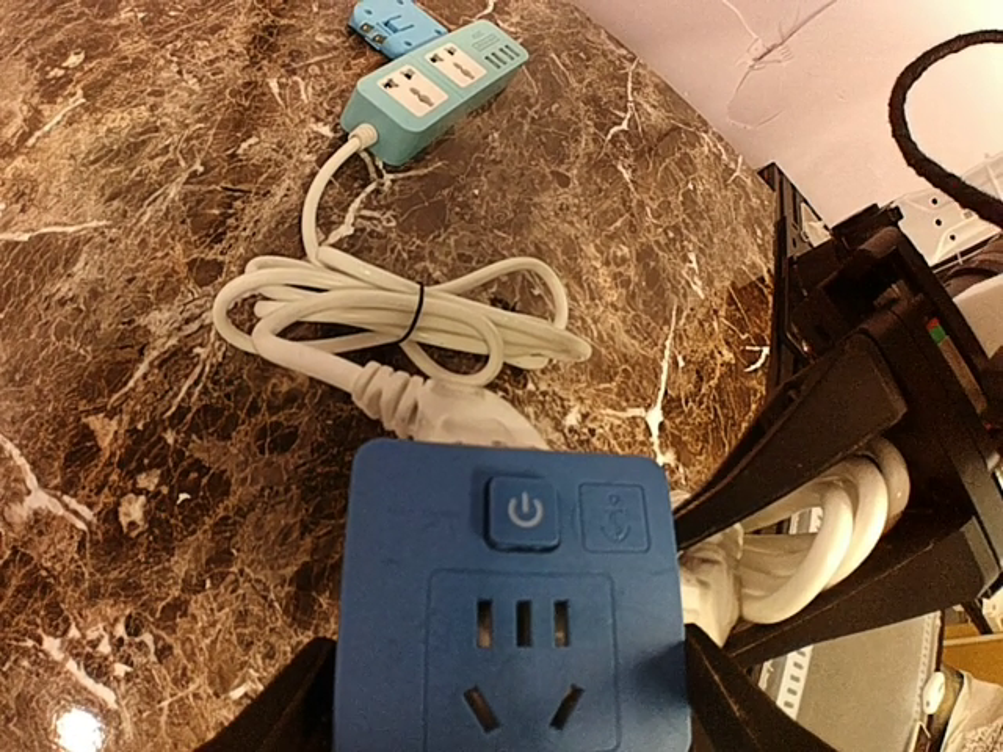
[INFO] width (the power button seen at 524,524): 0.5 inches
[INFO] farther object (the teal power strip seen at 416,97 | the power button seen at 524,524): The teal power strip
